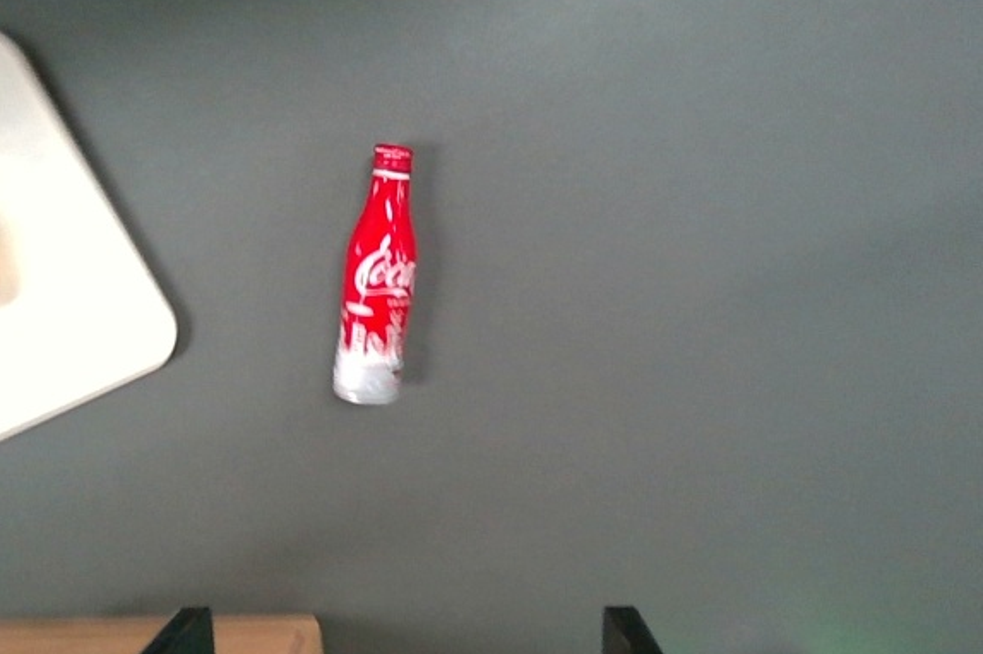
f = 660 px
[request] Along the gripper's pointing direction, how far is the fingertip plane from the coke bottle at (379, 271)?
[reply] 0.324 meters
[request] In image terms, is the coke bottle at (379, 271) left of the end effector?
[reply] Yes
